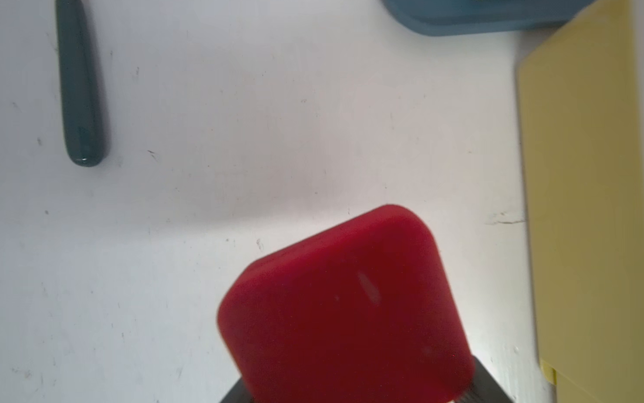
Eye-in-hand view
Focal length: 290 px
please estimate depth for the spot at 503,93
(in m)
0.178

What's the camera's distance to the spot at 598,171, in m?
0.126

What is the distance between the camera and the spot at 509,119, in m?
0.178

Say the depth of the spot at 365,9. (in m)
0.179

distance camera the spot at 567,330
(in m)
0.156

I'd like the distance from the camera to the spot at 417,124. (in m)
0.178

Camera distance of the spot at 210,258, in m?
0.184

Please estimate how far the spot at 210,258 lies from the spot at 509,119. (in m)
0.206

